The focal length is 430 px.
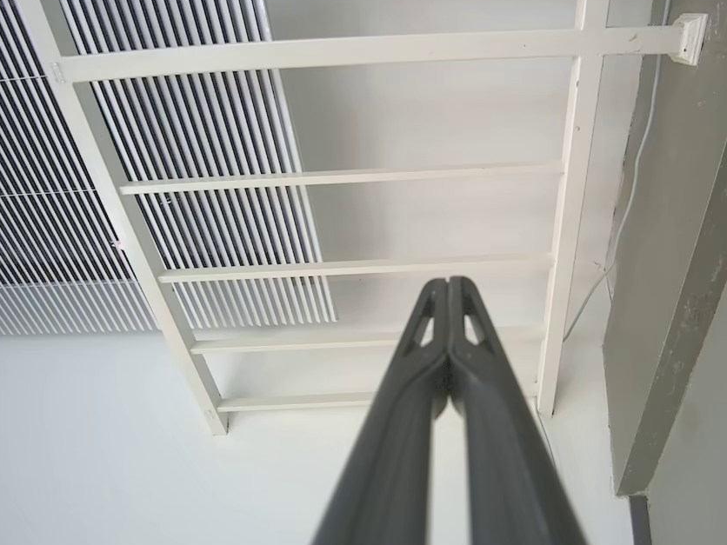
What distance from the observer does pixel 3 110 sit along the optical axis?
97.6 cm

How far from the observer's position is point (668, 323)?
0.71 metres

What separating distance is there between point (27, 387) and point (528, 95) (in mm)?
1559

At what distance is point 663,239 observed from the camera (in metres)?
0.71

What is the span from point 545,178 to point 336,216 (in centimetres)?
51.8

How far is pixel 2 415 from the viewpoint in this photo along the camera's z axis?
1336mm

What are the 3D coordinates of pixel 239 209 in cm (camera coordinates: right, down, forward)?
(-24.0, -12.4, 88.5)

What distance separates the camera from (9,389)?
1.36 metres

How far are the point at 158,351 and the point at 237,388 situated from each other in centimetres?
27.3

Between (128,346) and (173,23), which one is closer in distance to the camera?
(173,23)

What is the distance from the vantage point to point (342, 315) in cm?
117.7

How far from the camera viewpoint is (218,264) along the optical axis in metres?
0.97

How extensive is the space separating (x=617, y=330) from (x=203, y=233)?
95.0cm

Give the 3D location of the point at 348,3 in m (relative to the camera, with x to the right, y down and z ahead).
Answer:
(-0.031, -0.534, 0.836)

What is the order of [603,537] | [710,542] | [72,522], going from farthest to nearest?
1. [72,522]
2. [603,537]
3. [710,542]

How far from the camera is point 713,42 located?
52.7 centimetres

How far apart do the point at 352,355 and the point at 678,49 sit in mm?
974

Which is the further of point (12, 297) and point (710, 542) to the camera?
point (12, 297)

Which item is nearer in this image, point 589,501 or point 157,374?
point 589,501

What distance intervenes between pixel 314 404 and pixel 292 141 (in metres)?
0.67

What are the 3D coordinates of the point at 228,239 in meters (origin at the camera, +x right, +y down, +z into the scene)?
(-0.274, -0.069, 0.931)

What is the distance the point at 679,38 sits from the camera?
569 mm

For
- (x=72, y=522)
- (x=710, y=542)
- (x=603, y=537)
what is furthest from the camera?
(x=72, y=522)
